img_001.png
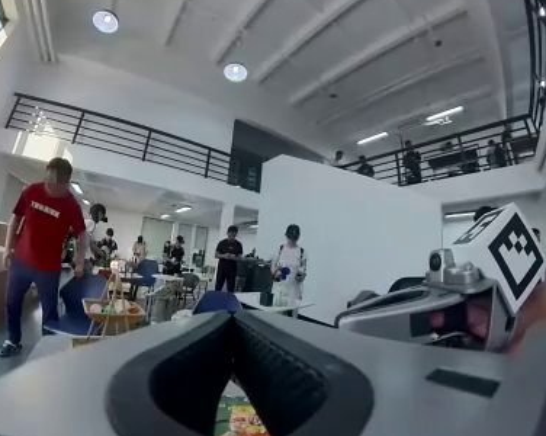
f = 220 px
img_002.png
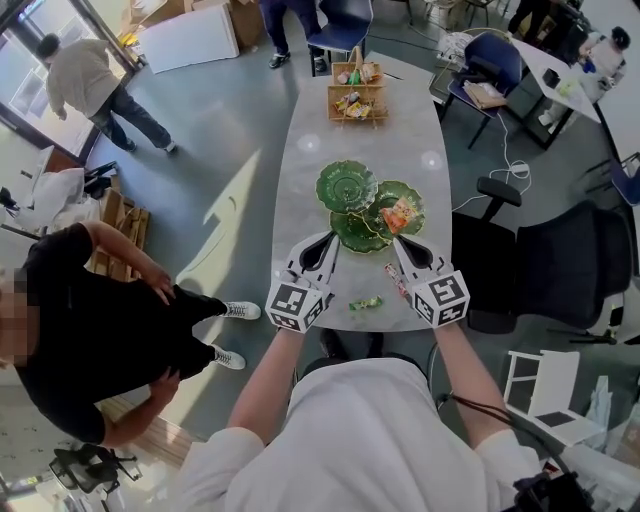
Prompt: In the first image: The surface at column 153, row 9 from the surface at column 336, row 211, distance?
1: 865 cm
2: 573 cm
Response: 2: 573 cm

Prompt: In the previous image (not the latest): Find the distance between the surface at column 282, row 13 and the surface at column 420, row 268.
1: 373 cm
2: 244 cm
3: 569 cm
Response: 3: 569 cm

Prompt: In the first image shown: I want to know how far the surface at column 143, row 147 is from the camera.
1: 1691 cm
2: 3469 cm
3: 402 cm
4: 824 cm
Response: 3: 402 cm

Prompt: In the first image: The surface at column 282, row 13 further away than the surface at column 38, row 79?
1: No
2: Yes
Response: 2: Yes

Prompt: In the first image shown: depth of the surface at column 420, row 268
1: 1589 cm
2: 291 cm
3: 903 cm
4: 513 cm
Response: 2: 291 cm

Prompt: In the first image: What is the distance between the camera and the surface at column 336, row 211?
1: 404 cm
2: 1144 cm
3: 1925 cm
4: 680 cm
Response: 1: 404 cm

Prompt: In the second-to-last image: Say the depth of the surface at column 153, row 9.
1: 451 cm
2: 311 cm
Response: 2: 311 cm

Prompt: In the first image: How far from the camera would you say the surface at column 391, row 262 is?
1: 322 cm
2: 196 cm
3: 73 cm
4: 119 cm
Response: 1: 322 cm

